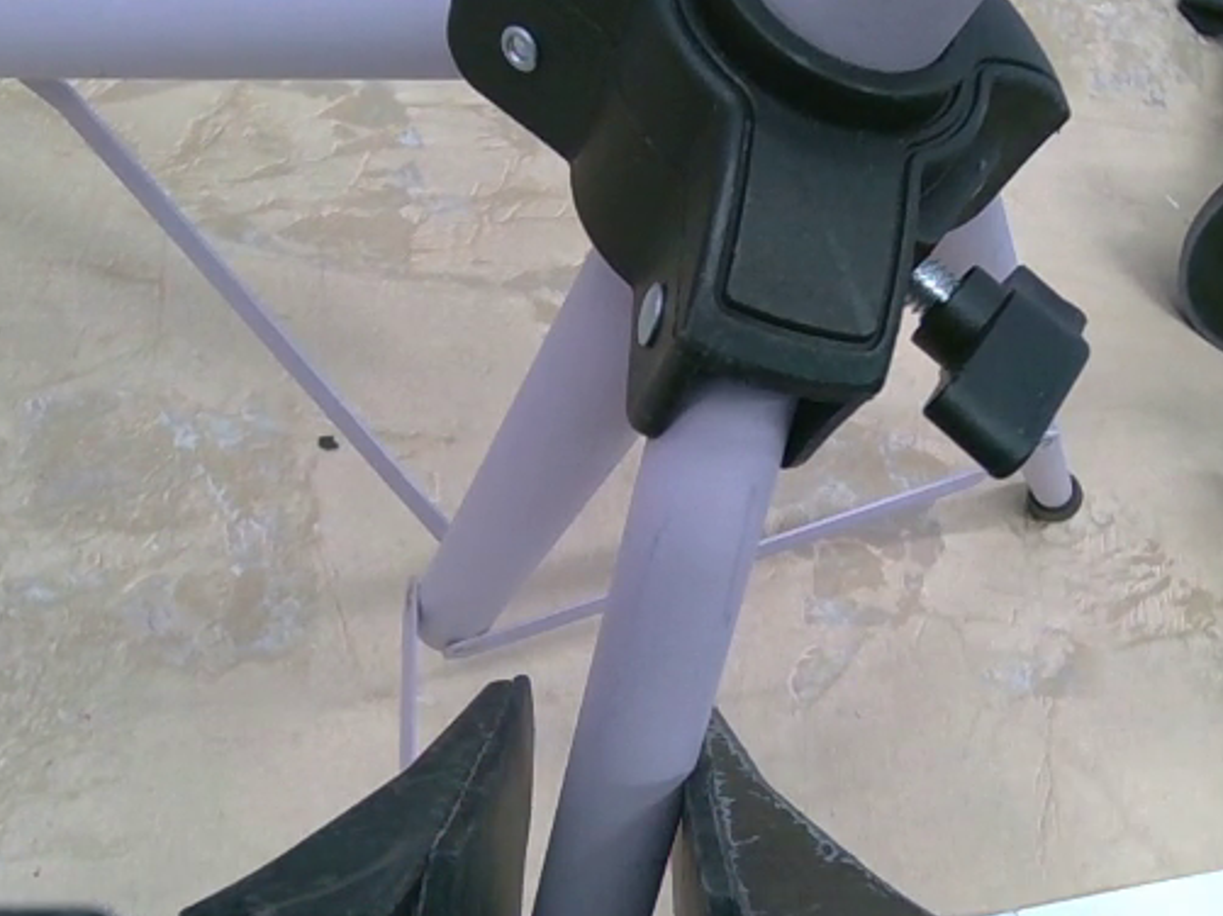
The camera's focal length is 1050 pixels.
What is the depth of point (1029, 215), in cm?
46.4
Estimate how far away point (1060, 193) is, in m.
0.477
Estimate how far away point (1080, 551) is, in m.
0.402
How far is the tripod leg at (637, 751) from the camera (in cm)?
10.6
